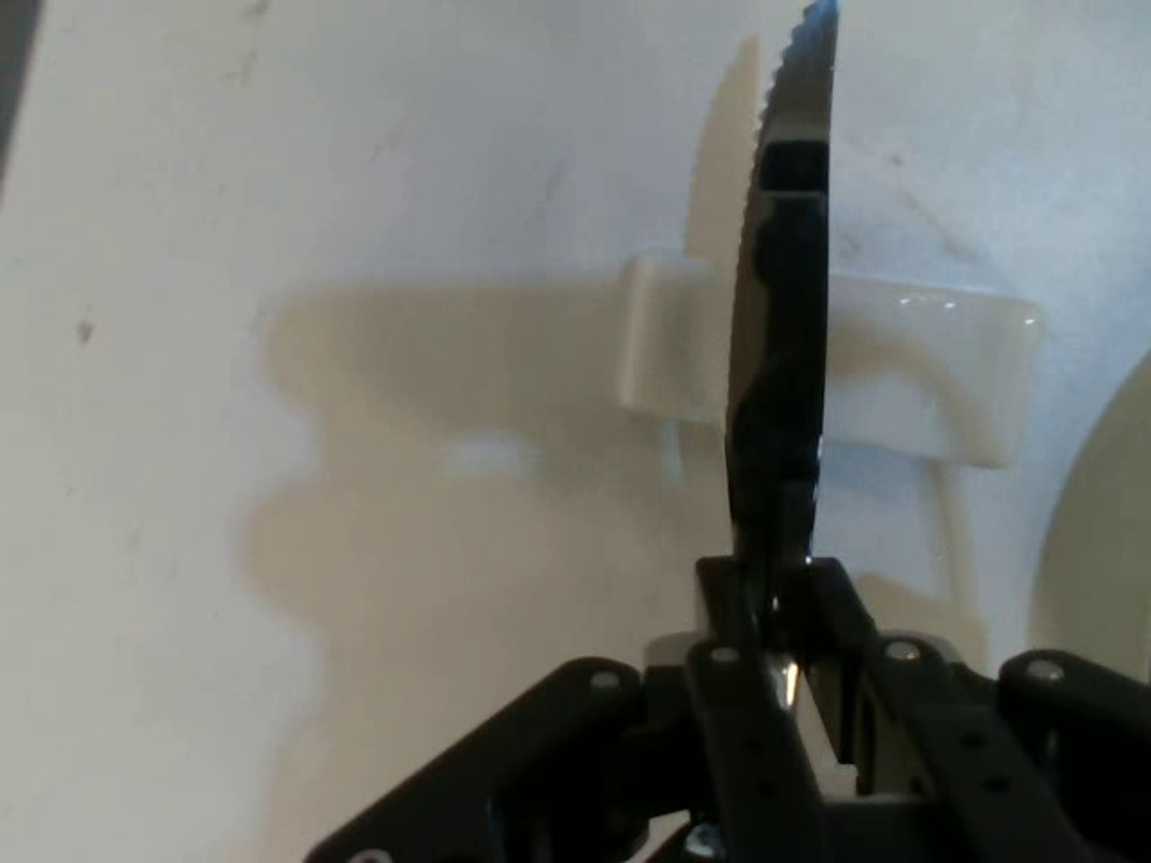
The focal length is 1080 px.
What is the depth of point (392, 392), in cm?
22.8
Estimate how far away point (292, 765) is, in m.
0.242
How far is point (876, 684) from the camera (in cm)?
13.0
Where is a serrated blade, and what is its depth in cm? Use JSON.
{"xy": [781, 279], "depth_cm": 15.3}
